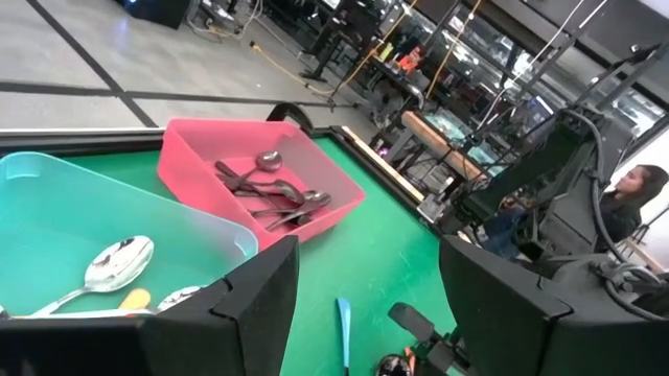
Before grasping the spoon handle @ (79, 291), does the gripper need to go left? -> Yes.
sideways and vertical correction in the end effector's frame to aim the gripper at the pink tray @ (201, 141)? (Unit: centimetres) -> Shift 18.3 cm to the left and 3.0 cm down.
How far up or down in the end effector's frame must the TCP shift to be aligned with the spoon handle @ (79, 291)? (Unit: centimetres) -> It's 9.8 cm down in the gripper's frame.
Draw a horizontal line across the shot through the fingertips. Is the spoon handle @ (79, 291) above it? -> No.
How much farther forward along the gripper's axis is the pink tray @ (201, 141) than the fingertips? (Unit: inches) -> I'd say 12.6 in.
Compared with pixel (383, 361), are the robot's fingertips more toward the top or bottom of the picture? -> The robot's fingertips are nearer the top of the picture than pixel (383, 361).
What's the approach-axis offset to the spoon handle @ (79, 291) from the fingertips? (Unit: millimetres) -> About 108 mm along the axis.
